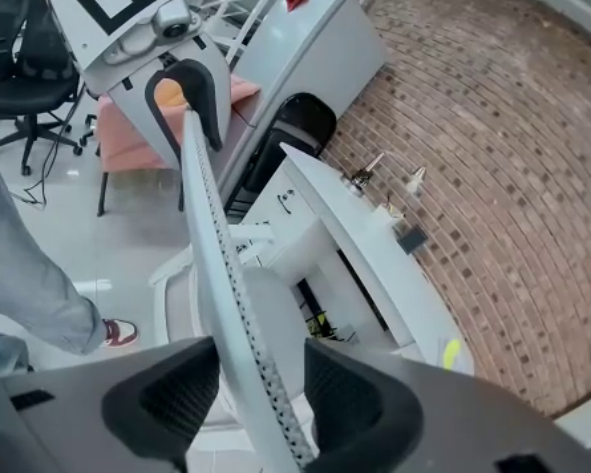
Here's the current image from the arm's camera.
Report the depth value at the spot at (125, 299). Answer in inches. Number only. 25.8
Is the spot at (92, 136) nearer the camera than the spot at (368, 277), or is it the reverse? spot at (368, 277)
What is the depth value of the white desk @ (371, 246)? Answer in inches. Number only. 25.8
